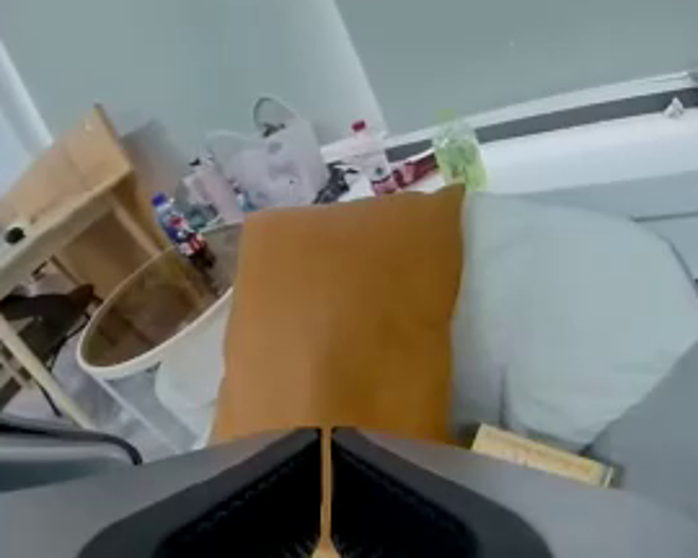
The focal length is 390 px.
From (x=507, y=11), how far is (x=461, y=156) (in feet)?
1.131

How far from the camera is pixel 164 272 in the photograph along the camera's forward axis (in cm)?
129.8

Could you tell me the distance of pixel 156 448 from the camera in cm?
118.1

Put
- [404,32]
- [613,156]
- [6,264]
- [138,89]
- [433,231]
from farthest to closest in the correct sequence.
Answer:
1. [138,89]
2. [6,264]
3. [404,32]
4. [613,156]
5. [433,231]

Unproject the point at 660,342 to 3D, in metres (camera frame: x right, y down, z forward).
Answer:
(0.325, 0.073, 0.352)

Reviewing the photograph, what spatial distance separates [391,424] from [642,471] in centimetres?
27.9

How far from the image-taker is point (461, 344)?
0.562m

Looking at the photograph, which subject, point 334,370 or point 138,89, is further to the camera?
point 138,89

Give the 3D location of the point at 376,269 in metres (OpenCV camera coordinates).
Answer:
(0.036, -0.011, 0.513)

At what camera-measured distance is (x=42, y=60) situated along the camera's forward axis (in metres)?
1.301

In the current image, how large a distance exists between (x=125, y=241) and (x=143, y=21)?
811mm

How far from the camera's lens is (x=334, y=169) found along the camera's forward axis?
46.55 inches

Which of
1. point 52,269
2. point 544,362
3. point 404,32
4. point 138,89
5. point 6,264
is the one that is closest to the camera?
point 544,362

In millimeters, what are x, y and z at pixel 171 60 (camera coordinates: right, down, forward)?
(-593, -718, 1114)

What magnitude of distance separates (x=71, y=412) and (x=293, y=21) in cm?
143.0

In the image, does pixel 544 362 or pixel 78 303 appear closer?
pixel 544 362

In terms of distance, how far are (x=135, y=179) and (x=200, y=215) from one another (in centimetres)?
28.7

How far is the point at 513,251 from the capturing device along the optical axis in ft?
1.654

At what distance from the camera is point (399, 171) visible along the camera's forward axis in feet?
3.180

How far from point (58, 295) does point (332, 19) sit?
1.331 meters

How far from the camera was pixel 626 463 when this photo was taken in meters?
0.352

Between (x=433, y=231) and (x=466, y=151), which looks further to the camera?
(x=466, y=151)

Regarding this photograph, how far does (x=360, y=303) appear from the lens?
50.3 centimetres
